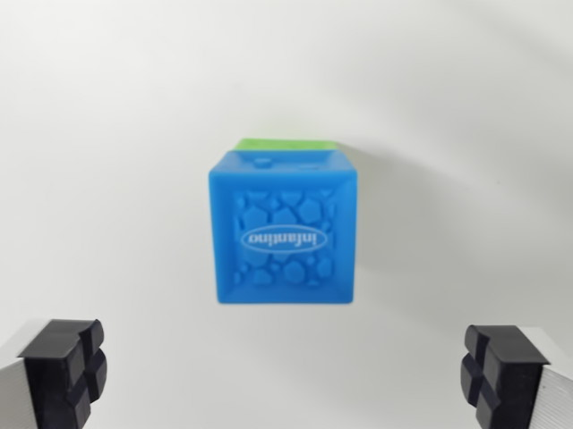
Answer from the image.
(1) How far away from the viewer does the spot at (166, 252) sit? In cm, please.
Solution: about 28 centimeters
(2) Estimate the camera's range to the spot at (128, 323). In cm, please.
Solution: about 29 centimeters
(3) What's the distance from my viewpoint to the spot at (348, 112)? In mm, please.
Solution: about 254 millimeters
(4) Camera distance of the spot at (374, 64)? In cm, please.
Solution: about 25 centimeters
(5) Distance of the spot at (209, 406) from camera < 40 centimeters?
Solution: yep
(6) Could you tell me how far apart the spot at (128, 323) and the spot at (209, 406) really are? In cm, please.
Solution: about 8 centimeters
